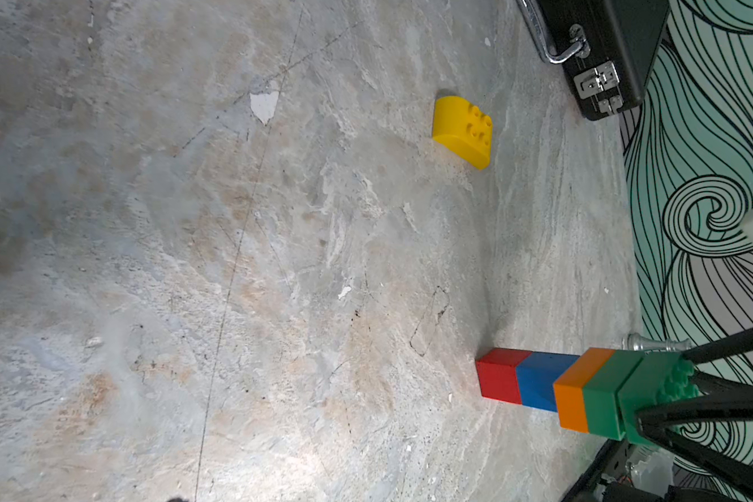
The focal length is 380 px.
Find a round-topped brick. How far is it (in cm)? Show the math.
Position in the image: (461, 133)
Endpoints: (434, 109), (491, 147)
Span in pixels = √((491 - 434)² + (147 - 109)²) = 69 px
Real span ≈ 5.5 cm
Distance from the camera = focal length · real span / span in pixels = 380 · 5.5 / 69 = 30.3 cm
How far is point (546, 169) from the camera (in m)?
0.42
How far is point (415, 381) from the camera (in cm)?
28.9
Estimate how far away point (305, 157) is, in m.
0.23
